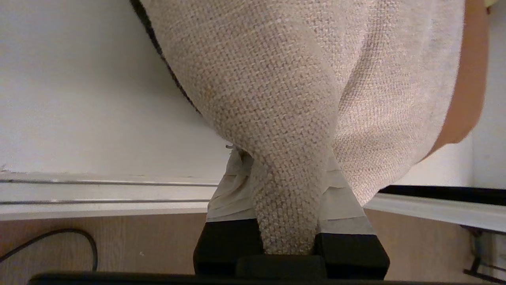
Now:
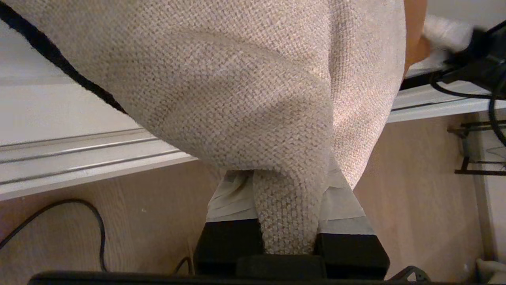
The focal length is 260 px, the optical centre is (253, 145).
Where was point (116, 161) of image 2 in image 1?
[130, 200]
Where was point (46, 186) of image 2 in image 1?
[56, 213]
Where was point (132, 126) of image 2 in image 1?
[155, 167]
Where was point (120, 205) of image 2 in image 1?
[120, 244]
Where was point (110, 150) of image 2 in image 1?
[128, 188]
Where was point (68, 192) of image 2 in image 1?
[73, 221]
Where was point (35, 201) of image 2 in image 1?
[39, 224]
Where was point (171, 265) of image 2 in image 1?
out of view
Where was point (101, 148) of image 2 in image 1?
[120, 184]
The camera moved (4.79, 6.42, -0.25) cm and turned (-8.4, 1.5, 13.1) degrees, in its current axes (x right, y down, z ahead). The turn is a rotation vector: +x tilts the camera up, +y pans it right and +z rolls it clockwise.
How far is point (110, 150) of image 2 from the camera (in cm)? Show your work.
Match in image 1: (128, 188)
Lens distortion: small
Corrected for the turn = (128, 188) rotated by (8.4, -1.5, -13.1) degrees = (131, 178)
Disparity in y = 178 - 150 = 28 px
Pixels from centre = 178 - 145 = 33 px
Depth = (focal length × move down - pixels from centre × move ahead) / disparity = (260 × 6.42 - 33 × (-0.25)) / 28 = (1669.2 - (-8.25)) / 28 = 1677.45 / 28 = 59.9 cm
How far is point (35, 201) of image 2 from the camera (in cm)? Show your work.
Match in image 1: (39, 224)
Lens distortion: small
Corrected for the turn = (39, 224) rotated by (8.4, -1.5, -13.1) degrees = (56, 231)
Disparity in y = 231 - 201 = 30 px
Pixels from centre = 231 - 145 = 86 px
Depth = (focal length × move down - pixels from centre × move ahead) / disparity = (260 × 6.42 - 86 × (-0.25)) / 30 = (1669.2 - (-21.5)) / 30 = 1690.7 / 30 = 56.4 cm
